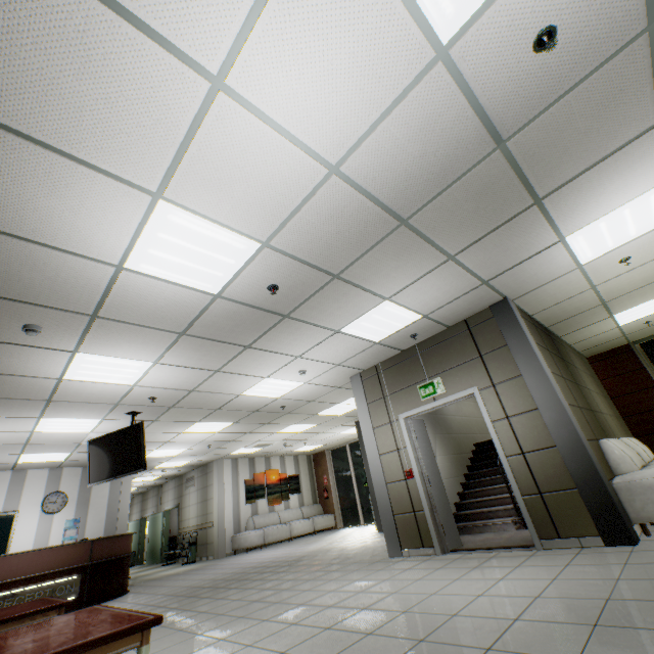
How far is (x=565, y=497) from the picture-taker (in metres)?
4.10

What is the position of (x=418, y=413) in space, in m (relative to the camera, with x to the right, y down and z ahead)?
(1.63, 1.54, 5.84)

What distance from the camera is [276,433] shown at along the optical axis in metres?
10.8

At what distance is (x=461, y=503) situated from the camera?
279 inches

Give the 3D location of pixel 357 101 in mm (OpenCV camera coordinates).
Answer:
(205, -1532, 2223)

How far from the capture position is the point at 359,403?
6789mm

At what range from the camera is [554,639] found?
2.01m

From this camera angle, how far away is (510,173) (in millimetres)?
2990

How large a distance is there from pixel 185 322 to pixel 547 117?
4203 mm

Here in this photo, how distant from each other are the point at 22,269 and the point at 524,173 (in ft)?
15.4

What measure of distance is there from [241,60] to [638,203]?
14.4ft

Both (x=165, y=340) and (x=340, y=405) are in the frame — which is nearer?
(x=165, y=340)

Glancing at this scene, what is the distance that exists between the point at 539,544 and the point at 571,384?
9.00 feet

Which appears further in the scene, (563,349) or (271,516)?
(271,516)

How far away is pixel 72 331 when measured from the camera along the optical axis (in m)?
3.94

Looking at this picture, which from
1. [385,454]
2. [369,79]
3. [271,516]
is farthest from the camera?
[271,516]

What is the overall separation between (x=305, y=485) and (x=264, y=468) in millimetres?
2323

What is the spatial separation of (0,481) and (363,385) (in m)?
10.2

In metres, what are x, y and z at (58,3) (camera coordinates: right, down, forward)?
(-1.31, -1.58, 1.59)

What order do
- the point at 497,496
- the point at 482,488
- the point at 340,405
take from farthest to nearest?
the point at 340,405
the point at 482,488
the point at 497,496

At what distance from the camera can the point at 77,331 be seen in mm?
3955

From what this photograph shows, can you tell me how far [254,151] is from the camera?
7.88 ft

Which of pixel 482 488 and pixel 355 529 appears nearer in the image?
pixel 482 488
